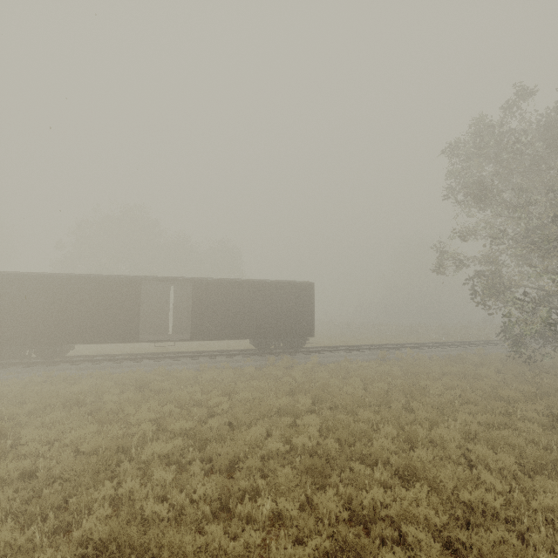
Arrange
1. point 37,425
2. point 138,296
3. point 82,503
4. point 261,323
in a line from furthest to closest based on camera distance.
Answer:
point 261,323, point 138,296, point 37,425, point 82,503

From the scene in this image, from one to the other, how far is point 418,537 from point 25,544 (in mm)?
5882

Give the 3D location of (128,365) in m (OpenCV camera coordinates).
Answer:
(-8.25, 4.76, 15.31)

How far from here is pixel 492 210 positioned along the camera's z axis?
12.8 metres

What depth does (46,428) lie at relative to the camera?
27.2ft

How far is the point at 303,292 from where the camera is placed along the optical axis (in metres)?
18.7

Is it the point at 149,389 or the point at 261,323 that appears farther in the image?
the point at 261,323

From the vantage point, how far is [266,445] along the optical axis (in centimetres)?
728

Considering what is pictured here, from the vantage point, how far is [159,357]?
16.5 meters

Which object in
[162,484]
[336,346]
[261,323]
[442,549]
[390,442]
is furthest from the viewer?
[336,346]

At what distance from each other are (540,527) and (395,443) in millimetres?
3021

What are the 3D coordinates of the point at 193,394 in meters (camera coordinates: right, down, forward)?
(-3.33, 4.48, 10.82)

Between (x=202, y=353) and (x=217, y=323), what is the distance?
10.3 feet

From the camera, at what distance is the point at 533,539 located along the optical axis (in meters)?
4.35

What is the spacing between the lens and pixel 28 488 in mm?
5660

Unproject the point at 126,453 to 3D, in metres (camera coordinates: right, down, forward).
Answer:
(-3.83, 4.40, 7.03)

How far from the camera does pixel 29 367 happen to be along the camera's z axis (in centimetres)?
1444

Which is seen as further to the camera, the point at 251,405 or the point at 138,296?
the point at 138,296

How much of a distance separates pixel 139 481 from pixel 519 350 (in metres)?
19.6

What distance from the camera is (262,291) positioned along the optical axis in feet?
58.8

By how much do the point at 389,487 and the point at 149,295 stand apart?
1774 centimetres

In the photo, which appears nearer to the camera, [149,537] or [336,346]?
[149,537]

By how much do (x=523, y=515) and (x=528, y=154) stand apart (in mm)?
13895
